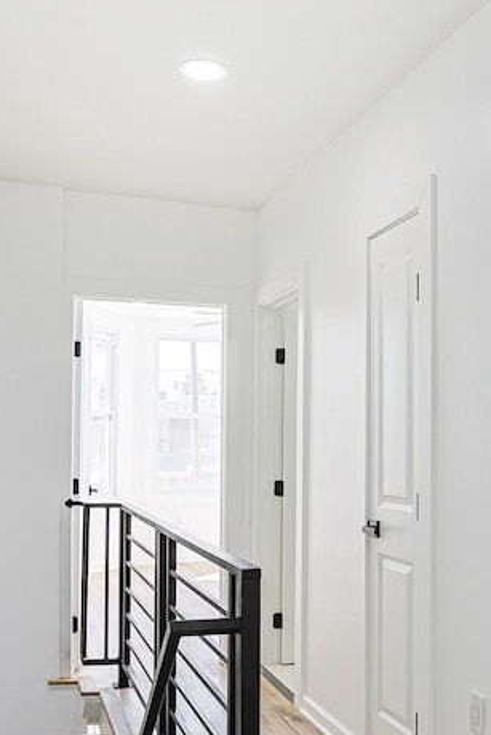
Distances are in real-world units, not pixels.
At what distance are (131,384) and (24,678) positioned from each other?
4563mm

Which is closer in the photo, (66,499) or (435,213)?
(435,213)

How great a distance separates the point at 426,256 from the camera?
3027mm

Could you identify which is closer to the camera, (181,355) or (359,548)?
(359,548)

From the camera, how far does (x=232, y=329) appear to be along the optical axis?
5188 mm

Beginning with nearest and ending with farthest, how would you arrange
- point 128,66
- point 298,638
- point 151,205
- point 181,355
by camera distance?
point 128,66
point 298,638
point 151,205
point 181,355

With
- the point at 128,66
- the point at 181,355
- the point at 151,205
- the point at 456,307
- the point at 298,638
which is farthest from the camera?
the point at 181,355

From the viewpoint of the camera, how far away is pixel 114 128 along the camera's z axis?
406 cm

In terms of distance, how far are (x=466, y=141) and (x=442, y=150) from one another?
0.17 metres

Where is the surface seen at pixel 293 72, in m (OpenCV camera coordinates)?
(0.18, -1.03, 3.37)

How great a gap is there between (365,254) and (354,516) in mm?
1041

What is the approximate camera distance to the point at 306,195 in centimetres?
438

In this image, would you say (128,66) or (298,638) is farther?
(298,638)

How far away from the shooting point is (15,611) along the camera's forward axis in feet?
15.4

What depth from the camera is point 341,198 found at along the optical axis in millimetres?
3920

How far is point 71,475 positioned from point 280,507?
3.65ft

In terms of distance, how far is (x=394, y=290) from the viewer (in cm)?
336

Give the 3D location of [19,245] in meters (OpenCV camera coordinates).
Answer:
(-1.12, -0.60, 4.89)

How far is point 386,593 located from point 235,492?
1.86 meters

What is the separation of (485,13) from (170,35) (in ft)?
3.34

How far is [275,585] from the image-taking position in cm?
494

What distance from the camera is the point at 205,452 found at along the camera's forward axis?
9042 mm

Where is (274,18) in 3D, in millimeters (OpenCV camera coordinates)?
(99, -1071, 2970)
